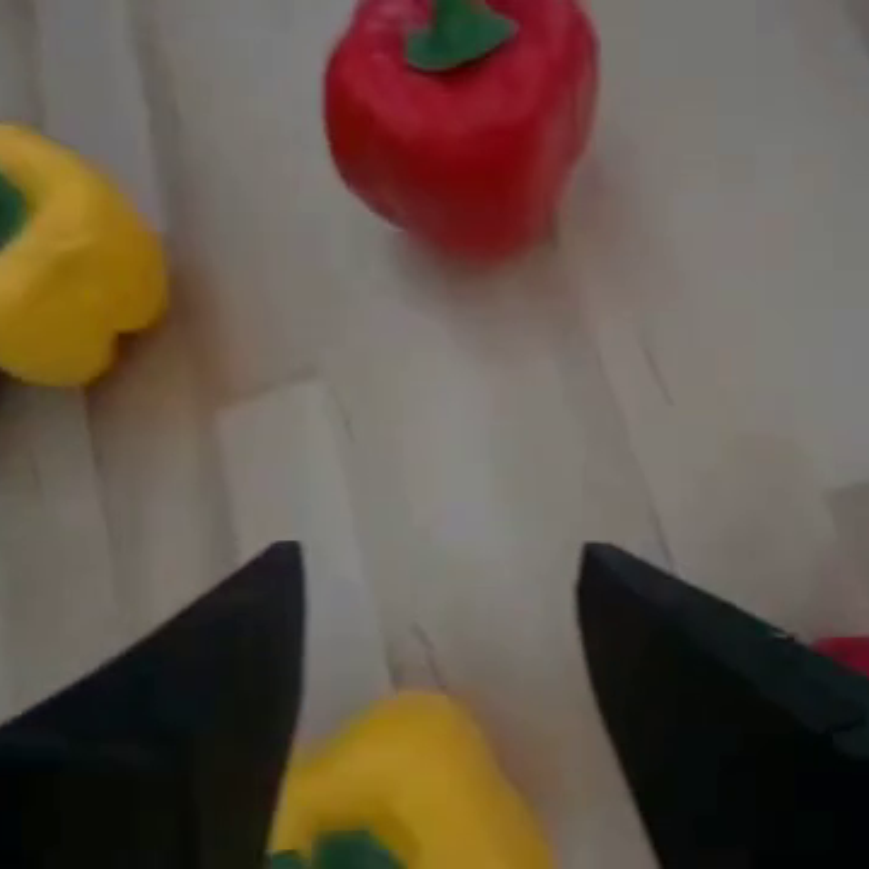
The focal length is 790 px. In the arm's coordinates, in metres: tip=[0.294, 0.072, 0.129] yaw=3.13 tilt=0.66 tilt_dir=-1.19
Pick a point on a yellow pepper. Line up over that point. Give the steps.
Yellow pepper: pixel (382, 773)
Spot straight below the gripper: (545, 608)
Gap right in the image ≈ -0.033 m
Gap up in the image ≈ -0.038 m
Image right, in the arm's axes = (cos(yaw), sin(yaw)) = (cos(3.13), sin(3.13)) = (-1.000, 0.012)
Image up, in the arm's axes = (-sin(yaw), cos(yaw)) = (-0.012, -1.000)
Move = gap right · image right + gap up · image up = -0.033 · (-1.000, 0.012) + (-0.038) · (-0.012, -1.000) = (0.033, 0.038) m
Target = tip + move = (0.294, 0.072) + (0.033, 0.038) = (0.327, 0.110) m
Length of the move = √(0.033² + 0.038²) = 0.050 m
Lined up already (within 0.02 m)? 0.050 ≥ 0.02, so no
